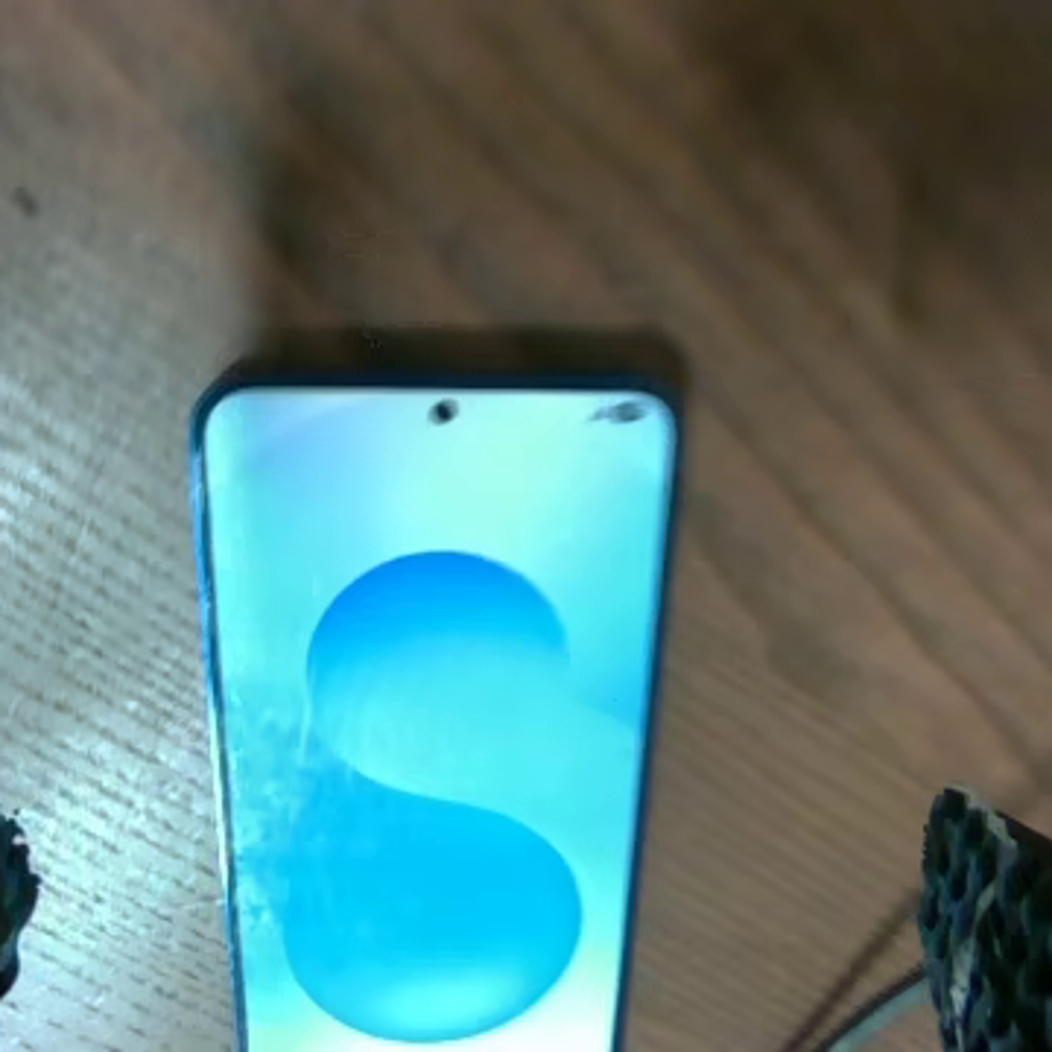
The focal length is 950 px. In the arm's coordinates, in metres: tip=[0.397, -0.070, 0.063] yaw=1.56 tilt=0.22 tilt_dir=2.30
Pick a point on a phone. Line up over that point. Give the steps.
Phone: at (433, 734)
Going straight down, the gripper lands at: (414, 619)
Offset right in the picture ≈ 0.003 m
Offset up in the picture ≈ -0.022 m
Picture right, in the arm's axes = (cos(yaw), sin(yaw)) = (cos(1.56), sin(1.56)) = (0.011, 1.000)
Picture up, in the arm's axes = (-sin(yaw), cos(yaw)) = (-1.000, 0.011)
Move = offset right * picture right + offset up * picture up = 0.003 * (0.011, 1.000) + (-0.022) * (-1.000, 0.011) = (0.022, 0.003) m
New position = tip + move = (0.397, -0.070) + (0.022, 0.003) = (0.419, -0.067) m
Distance to move = sqrt(0.022^2 + 0.003^2) = 0.022 m
Lined up before moving (within 0.02 m)? 0.022 >= 0.02, so no
